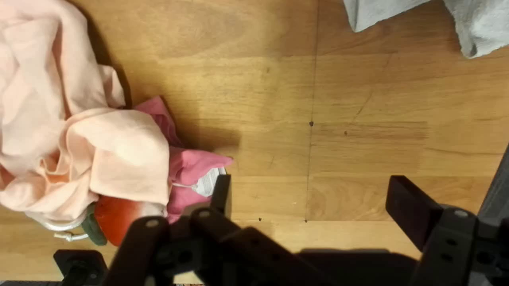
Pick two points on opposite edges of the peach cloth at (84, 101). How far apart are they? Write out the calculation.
Real span ≈ 18.7 cm
Opposite edges: (84, 18), (84, 209)
Span in the image = 209 − 18 = 191 px
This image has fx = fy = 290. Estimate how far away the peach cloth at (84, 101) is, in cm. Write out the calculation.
Depth = focal length × real span / span in the image = 290 × 18.7 / 191 = 28.4 cm
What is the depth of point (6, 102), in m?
0.290
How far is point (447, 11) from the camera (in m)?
0.277
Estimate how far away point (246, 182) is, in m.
0.386
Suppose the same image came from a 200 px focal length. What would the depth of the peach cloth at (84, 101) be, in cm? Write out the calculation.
Depth = focal length × real span / span in the image = 200 × 18.7 / 191 = 19.6 cm
